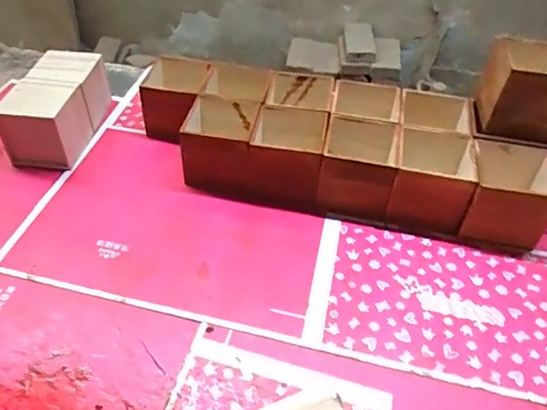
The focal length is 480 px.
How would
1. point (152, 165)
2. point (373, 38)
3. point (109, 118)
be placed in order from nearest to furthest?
point (152, 165), point (109, 118), point (373, 38)

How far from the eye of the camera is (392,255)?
0.83m

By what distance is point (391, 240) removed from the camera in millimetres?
855

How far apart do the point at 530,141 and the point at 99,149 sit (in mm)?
800

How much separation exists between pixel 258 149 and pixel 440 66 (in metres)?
1.25

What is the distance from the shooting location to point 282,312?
0.73m

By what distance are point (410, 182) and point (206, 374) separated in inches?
17.78

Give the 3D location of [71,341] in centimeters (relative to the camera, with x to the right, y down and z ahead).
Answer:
(-29.2, 19.7, 68.2)

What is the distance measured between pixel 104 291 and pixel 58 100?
40.2 cm

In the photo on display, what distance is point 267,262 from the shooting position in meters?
0.79

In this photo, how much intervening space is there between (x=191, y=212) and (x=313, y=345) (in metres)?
0.30

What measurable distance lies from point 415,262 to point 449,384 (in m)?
0.21

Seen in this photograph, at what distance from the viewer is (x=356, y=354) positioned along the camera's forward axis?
700 mm

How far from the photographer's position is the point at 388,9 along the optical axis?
173.6 centimetres

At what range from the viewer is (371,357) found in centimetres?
69.7

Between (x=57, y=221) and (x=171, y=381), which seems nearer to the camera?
(x=171, y=381)

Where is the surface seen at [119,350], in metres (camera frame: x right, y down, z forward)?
(-0.221, 0.209, 0.680)

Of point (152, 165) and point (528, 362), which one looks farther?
point (152, 165)

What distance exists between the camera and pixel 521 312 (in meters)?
0.77

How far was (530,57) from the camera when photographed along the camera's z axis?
2.971ft

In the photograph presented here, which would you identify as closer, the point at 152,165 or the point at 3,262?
the point at 3,262

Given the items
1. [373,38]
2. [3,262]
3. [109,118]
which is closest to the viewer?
[3,262]

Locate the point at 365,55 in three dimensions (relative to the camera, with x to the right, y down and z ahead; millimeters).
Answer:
(315, -517, 1696)
